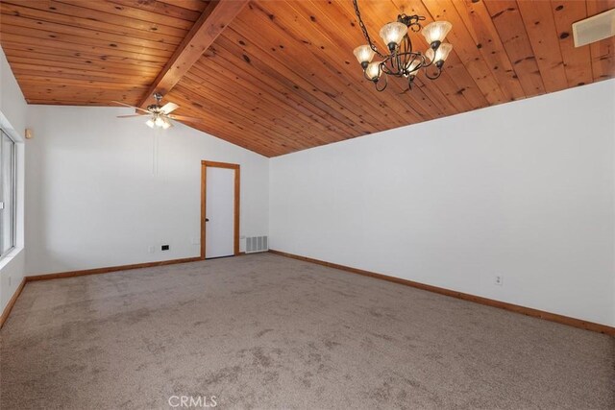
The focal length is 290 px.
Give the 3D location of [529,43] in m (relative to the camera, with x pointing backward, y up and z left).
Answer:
(-2.40, 1.36, -1.87)

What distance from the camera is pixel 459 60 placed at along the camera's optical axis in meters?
2.69

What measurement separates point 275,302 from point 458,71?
326 centimetres

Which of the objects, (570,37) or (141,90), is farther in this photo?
(141,90)

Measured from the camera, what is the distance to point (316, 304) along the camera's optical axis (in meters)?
3.49

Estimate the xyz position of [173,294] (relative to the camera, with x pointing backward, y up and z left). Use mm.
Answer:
(-3826, -1197, 1795)

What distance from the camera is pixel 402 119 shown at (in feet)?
13.9

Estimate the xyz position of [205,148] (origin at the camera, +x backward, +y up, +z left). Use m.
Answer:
(-6.13, 1.22, 2.20)

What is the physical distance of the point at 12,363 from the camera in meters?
2.15

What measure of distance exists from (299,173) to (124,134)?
134 inches

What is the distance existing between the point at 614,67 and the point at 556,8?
1.23 metres

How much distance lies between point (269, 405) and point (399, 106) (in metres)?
3.57

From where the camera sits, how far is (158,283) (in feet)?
14.2

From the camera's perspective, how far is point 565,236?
303cm

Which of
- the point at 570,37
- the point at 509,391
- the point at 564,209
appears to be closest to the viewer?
the point at 509,391

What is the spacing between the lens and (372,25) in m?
2.41

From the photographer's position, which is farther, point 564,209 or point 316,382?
point 564,209

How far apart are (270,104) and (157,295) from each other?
3.09 metres

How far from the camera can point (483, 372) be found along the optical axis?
2.11m

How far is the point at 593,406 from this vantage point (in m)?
1.78

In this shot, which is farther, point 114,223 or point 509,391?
point 114,223

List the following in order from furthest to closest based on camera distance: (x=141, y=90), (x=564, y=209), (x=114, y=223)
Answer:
(x=114, y=223) → (x=141, y=90) → (x=564, y=209)

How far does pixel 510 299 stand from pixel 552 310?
0.38m
